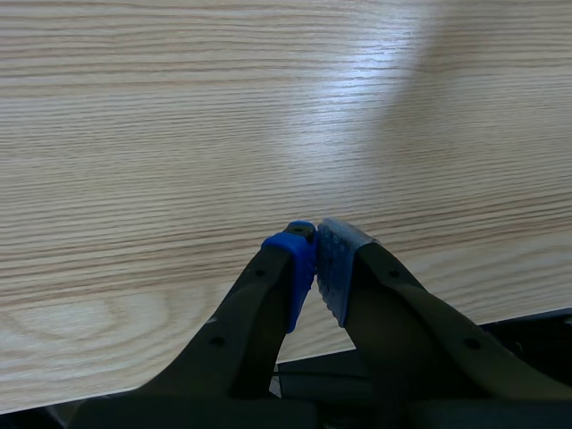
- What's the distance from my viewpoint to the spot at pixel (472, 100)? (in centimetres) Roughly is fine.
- Approximately 17 centimetres.
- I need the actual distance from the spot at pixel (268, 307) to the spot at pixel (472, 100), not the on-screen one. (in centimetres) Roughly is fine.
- Roughly 16 centimetres in a straight line.
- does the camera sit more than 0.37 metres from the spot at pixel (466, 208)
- nope
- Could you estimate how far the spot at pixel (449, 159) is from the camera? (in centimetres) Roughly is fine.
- About 17 centimetres.
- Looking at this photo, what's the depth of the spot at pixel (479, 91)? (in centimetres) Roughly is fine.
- I'd say 18 centimetres.
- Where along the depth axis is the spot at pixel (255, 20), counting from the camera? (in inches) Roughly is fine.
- Depth: 6 inches.
